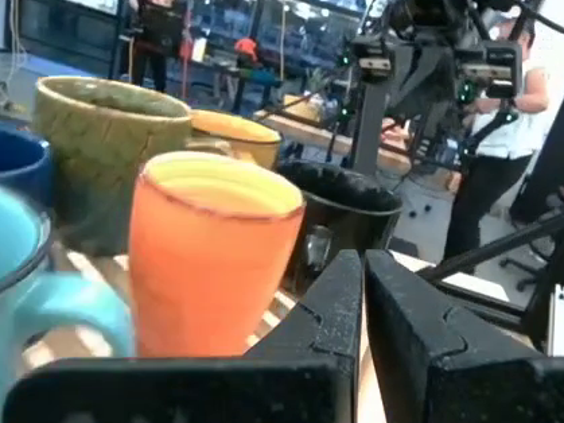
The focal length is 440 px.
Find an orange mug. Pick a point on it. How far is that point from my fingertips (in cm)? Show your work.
Where the fingertips would meet: at (361, 270), depth ≈ 11.0 cm
Orange mug: at (217, 264), depth ≈ 21.2 cm
Forward = object depth - fingertip depth = 21.2 - 11.0 = 10.2 cm
Right of the fingertips ≈ -6.1 cm
Down from the fingertips ≈ 1.5 cm
Total distance = √(forward² + right² + down²) = √(10.2² + (-6.1)² + 1.5²) = 12.0 cm
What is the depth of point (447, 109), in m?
0.458
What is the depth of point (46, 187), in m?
0.258
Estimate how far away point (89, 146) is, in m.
0.283
